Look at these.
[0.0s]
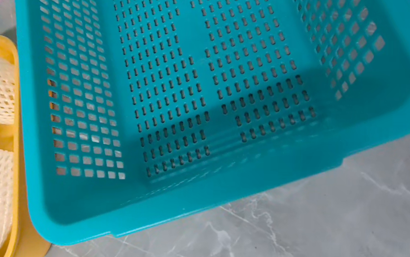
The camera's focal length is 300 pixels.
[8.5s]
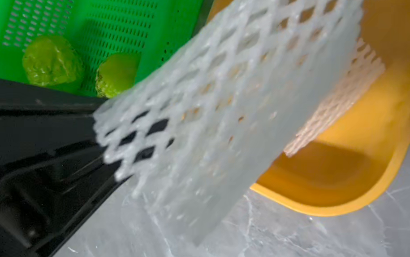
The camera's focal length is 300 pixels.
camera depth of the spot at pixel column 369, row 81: 248 mm.
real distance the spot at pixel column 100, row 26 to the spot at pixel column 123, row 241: 263 mm.
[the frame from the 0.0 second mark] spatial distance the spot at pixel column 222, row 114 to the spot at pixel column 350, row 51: 117 mm.
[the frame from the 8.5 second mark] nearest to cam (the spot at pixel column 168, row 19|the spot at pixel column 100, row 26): The spot at pixel column 168, row 19.
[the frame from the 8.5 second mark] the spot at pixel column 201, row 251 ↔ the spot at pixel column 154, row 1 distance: 274 mm.
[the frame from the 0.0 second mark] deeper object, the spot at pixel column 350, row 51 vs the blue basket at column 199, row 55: The blue basket at column 199, row 55.
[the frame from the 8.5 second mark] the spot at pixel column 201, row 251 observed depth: 304 mm.
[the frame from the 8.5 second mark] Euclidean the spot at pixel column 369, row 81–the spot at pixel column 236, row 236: 169 mm.
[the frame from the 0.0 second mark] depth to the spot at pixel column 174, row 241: 279 mm.
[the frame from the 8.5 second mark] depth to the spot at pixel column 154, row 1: 366 mm.
